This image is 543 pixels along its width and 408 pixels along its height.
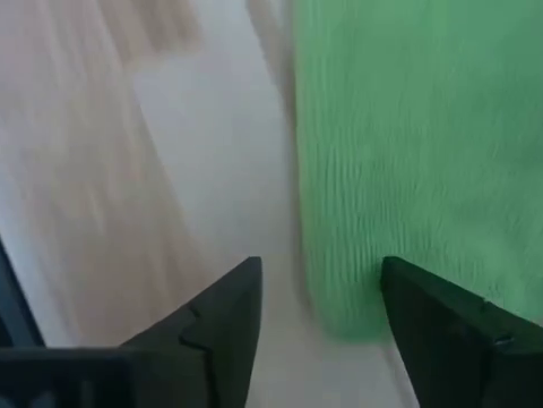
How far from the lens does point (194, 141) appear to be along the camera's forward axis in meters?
0.119

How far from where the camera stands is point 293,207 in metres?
0.120

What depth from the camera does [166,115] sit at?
4.67 inches

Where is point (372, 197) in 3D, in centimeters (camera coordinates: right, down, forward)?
(3.2, -0.2, 11.5)

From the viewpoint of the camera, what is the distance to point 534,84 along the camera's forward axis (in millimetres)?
115

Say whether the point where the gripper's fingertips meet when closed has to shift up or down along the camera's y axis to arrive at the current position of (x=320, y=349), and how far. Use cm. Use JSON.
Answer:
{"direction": "down", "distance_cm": 2.9}

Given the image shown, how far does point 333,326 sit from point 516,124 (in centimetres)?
8.9

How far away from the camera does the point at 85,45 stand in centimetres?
11.8

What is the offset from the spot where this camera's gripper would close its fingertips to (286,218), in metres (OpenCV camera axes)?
(-0.011, -0.014, 0.012)

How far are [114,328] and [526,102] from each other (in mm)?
151

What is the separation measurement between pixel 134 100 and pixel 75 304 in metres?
0.067

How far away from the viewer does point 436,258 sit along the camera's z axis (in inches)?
4.55

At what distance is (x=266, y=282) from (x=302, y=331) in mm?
20

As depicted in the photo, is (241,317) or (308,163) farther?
(308,163)

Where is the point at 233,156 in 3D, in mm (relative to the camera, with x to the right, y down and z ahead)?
(-12, -15, 120)

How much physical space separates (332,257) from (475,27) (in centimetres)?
8.7

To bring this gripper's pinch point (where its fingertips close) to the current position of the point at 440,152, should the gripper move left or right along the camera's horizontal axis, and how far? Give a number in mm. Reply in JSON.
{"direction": "right", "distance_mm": 39}

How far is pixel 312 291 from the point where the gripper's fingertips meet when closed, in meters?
0.013

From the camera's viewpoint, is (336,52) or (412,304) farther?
(336,52)

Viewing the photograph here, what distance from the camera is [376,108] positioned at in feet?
0.377

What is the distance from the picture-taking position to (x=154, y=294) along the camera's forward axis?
119mm

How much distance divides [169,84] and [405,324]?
0.324 ft

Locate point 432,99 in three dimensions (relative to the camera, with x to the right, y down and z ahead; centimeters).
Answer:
(5.2, -3.4, 11.5)

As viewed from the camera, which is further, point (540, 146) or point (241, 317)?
point (540, 146)

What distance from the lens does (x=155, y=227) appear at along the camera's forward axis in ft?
0.389
